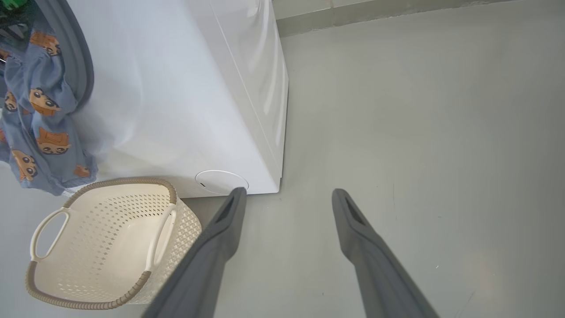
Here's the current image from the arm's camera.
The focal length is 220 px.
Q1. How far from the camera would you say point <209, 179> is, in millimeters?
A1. Estimated at 421 mm.

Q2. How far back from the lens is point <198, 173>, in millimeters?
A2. It's 402 mm away.

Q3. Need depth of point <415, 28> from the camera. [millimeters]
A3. Maybe 702 mm.

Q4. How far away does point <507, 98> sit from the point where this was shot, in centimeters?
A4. About 47.1 cm.

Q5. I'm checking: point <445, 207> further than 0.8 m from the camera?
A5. nope

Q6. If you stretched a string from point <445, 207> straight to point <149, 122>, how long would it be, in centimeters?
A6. Straight line: 50.1 cm.

